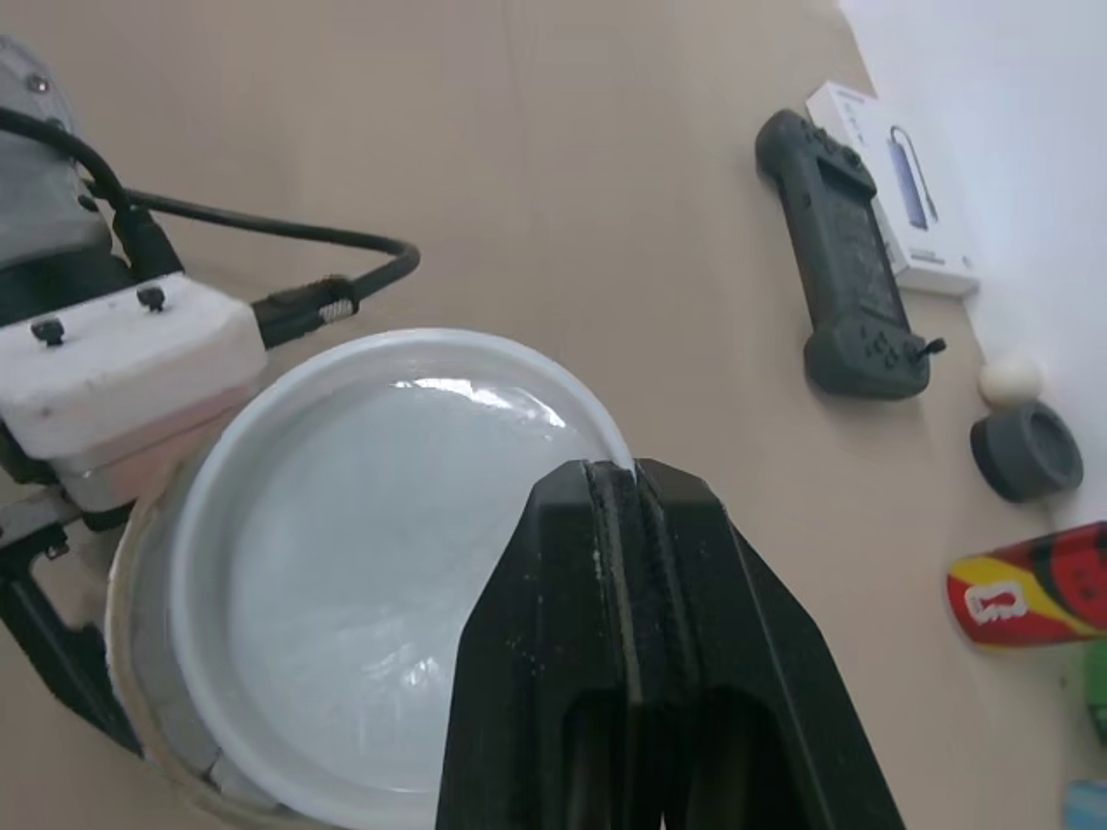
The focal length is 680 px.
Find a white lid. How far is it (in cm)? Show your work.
Pixel: (351, 514)
Opposite edges: (246, 774), (487, 336)
Apparent span = sqrt((487 - 246)**2 + (774 - 336)**2) = 500 px
Real span ~ 7.0 cm
Distance = focal length * real span / apparent span = 680 * 7.0 / 500 = 9.5 cm
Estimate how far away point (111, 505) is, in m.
0.14
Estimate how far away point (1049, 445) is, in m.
0.45
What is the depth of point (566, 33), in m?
0.44
